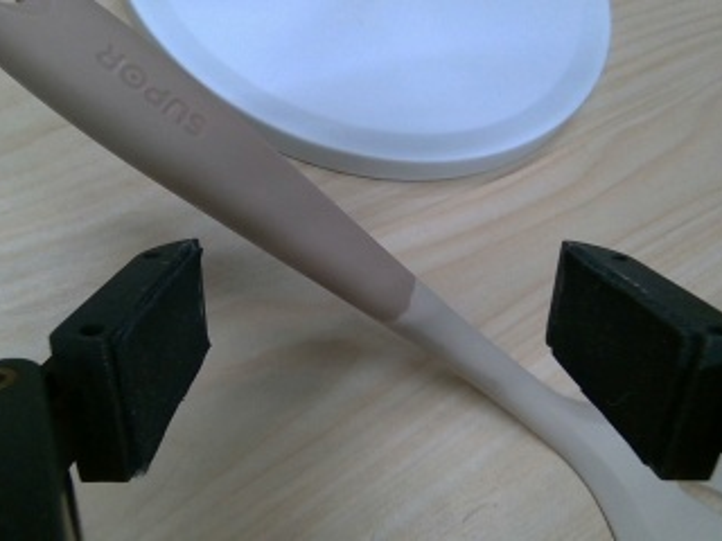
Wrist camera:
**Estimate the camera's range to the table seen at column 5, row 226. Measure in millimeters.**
Approximately 139 mm

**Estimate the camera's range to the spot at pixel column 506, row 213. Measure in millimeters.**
Approximately 184 mm

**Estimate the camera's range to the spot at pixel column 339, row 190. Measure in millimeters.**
Approximately 170 mm

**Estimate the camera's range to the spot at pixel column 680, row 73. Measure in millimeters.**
Approximately 239 mm

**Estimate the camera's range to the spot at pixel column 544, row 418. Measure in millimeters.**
Approximately 153 mm

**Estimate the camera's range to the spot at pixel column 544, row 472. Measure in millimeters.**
Approximately 153 mm

